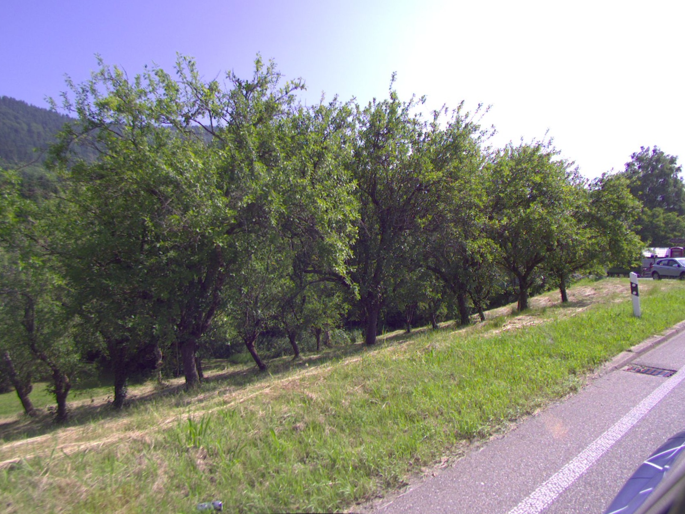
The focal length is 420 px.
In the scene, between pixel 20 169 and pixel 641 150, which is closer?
pixel 20 169

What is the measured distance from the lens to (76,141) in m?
7.52

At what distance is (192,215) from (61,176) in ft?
16.3

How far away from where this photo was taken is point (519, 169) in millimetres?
14133

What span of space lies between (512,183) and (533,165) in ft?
2.52

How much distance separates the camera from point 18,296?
12019 millimetres

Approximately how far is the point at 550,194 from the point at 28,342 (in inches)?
638

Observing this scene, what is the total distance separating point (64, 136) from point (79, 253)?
202 centimetres

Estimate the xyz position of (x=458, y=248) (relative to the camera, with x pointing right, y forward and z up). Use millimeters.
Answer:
(3087, 11554, 216)

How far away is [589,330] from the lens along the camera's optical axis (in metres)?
7.48

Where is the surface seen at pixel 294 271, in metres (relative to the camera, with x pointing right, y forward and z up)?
(-0.71, 6.23, -0.20)

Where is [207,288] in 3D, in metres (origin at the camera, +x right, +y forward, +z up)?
(-2.59, 8.01, -0.58)

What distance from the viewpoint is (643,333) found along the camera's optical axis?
7.80 m

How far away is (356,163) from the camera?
11.0 meters

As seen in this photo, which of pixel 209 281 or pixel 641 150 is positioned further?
pixel 641 150

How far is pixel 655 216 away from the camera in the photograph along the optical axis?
214 feet

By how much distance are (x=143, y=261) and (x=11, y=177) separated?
2.41 meters

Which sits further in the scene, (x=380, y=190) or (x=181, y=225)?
(x=380, y=190)

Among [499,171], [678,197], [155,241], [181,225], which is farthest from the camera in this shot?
[678,197]

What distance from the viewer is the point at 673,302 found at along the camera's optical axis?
465 inches

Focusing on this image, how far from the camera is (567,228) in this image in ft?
47.3

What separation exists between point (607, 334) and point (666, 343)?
4.19 feet

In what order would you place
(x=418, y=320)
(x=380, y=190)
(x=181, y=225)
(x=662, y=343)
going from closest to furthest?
(x=181, y=225) < (x=662, y=343) < (x=380, y=190) < (x=418, y=320)
